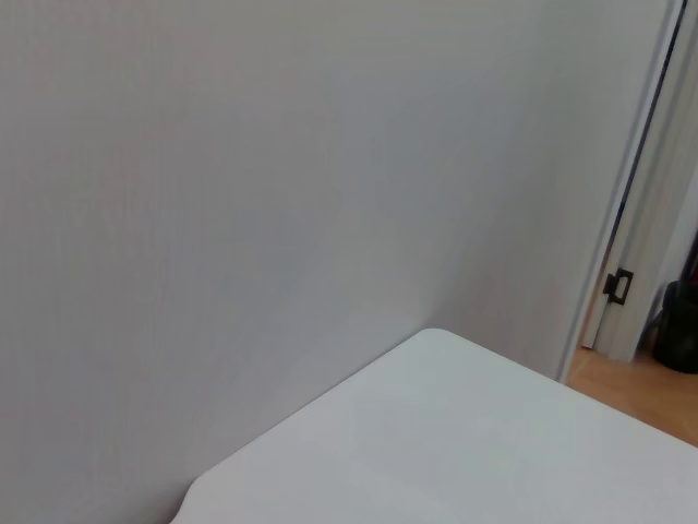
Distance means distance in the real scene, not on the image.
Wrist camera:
The Euclidean distance from the spot at pixel (644, 260) to the spot at pixel (502, 411) measures 1620mm.
For the spot at pixel (577, 212) versus the spot at pixel (674, 394), the deeper object is the spot at pixel (674, 394).
Looking through the camera, the spot at pixel (235, 183) is about 465mm away.
The estimated depth of the spot at pixel (502, 411) from the camera is 696mm.
Going straight from the spot at pixel (674, 394) to the spot at pixel (235, 183) covers 2033mm.
The spot at pixel (97, 380) is at a depth of 432mm.
The photo places the spot at pixel (644, 260) at a depth of 2104mm.
